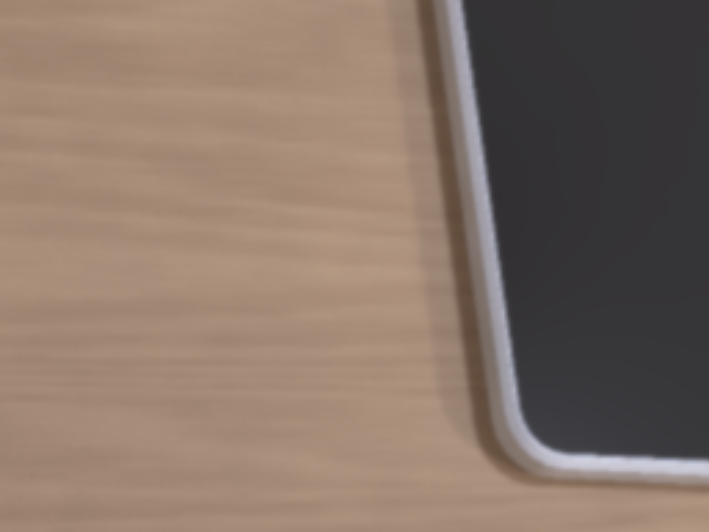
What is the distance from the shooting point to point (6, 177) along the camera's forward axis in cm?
46.0

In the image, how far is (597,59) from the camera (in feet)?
1.697

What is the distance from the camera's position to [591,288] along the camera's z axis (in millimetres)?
494

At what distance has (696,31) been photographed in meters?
0.531

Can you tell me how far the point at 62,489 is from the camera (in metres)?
0.440

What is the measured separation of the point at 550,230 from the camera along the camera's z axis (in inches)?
19.51

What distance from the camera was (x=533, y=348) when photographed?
48.3 cm

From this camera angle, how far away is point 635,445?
1.589ft

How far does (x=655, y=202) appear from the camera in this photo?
509mm
